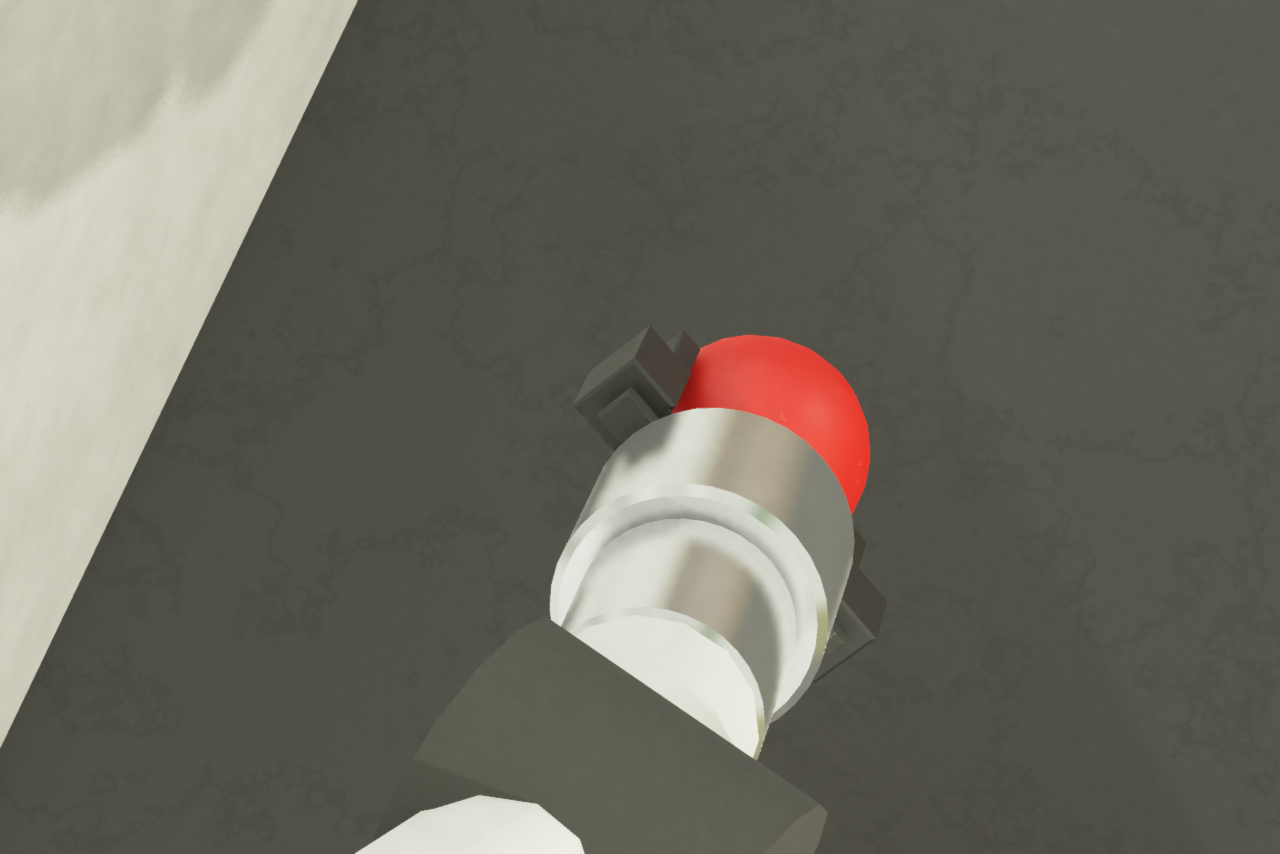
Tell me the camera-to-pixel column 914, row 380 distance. 1.71 m
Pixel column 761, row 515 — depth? 1.23 m
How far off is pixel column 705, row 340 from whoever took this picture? 1.72 m
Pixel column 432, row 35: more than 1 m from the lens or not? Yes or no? yes
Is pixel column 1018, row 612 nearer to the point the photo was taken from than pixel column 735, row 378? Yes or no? no
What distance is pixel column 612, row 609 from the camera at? 1.18 m
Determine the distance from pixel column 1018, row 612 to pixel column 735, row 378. 0.37 m
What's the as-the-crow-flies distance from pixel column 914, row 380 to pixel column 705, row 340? 0.08 m
